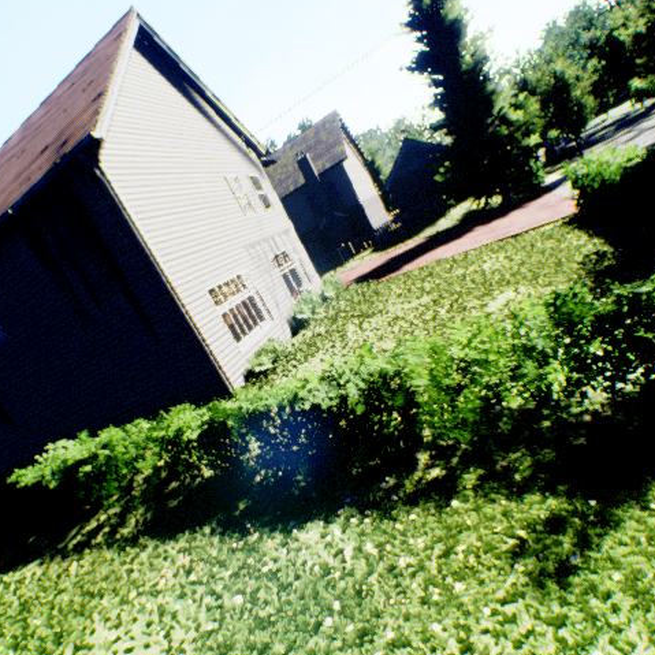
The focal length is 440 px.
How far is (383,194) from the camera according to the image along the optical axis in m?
60.8

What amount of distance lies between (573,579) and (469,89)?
27972 mm

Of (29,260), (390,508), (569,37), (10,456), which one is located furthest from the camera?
(569,37)

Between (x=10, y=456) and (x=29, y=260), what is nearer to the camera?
(x=29, y=260)

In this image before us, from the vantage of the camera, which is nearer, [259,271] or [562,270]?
[562,270]

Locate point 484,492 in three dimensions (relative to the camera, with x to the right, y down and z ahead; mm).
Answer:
(1733, 1854, 4910)

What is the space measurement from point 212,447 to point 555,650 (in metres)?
5.25

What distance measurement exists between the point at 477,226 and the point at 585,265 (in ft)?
47.5

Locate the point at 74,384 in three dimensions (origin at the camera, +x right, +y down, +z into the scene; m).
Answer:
(-7.72, 1.75, 12.64)

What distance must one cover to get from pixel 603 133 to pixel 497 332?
44.5 metres

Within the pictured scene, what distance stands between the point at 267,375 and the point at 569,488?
8.51 meters

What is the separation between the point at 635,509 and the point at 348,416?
3246mm

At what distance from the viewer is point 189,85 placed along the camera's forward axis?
16.2m

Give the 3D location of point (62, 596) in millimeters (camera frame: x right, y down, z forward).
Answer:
(-4070, 4130, 6121)

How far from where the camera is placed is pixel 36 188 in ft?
33.6

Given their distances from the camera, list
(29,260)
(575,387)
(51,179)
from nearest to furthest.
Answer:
(575,387)
(51,179)
(29,260)

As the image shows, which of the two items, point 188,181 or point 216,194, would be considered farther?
point 216,194

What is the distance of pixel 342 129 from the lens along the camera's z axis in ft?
135

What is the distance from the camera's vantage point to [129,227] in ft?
34.0

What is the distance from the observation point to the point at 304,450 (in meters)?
6.43

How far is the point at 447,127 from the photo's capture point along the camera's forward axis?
2821 centimetres

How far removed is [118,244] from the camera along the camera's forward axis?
10.7 meters

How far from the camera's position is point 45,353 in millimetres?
12504
